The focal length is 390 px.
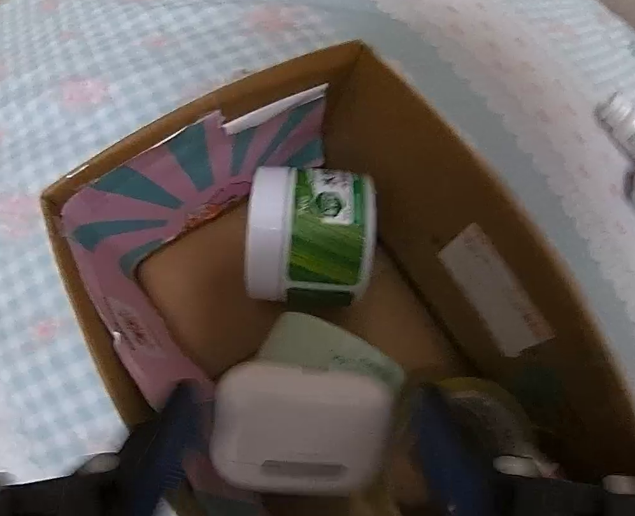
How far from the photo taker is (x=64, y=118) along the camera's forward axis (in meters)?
0.26

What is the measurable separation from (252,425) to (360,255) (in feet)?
0.32

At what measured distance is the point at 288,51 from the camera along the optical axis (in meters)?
0.30

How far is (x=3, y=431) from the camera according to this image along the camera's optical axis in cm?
18.0

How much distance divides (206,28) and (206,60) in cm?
4.8

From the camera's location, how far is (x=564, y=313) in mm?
152

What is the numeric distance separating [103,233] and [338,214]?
0.12 meters

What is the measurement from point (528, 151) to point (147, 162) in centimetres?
29.9

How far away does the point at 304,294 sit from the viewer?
191mm

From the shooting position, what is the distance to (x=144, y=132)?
0.491ft

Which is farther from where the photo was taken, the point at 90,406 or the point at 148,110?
the point at 148,110

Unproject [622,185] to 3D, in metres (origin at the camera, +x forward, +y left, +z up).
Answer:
(0.308, -0.310, 0.083)

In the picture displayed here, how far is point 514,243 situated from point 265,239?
0.11 m

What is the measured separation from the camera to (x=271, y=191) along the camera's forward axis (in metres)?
0.18

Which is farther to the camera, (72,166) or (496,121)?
(496,121)

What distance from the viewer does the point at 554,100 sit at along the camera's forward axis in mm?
331

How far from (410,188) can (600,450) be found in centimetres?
17.6

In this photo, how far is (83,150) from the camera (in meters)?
0.26

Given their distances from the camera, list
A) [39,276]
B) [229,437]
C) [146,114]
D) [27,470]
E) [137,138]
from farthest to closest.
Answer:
1. [146,114]
2. [39,276]
3. [27,470]
4. [137,138]
5. [229,437]

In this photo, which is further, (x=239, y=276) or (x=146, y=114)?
(x=146, y=114)

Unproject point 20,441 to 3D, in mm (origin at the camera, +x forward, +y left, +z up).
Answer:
(180, 194, -114)

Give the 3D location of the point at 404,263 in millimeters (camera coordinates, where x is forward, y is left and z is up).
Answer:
(236, -53, -3)

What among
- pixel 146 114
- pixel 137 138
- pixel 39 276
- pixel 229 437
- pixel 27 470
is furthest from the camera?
pixel 146 114
